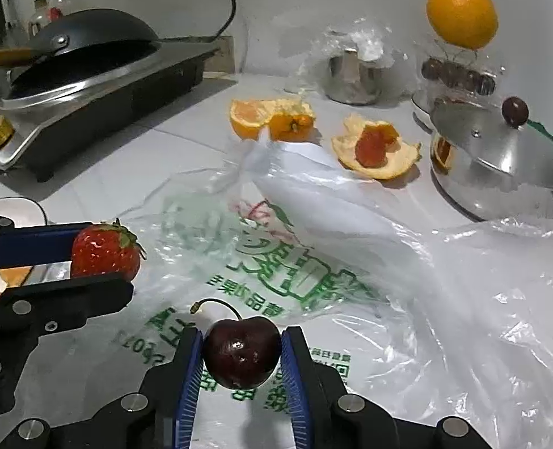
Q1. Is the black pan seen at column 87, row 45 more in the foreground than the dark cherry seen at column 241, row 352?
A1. No.

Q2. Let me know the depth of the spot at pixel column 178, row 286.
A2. 23.3 centimeters.

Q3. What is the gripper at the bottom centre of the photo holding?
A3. It is holding a dark red cherry with its stem still attached.

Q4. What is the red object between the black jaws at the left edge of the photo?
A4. It is a strawberry.

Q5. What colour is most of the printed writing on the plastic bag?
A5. Green

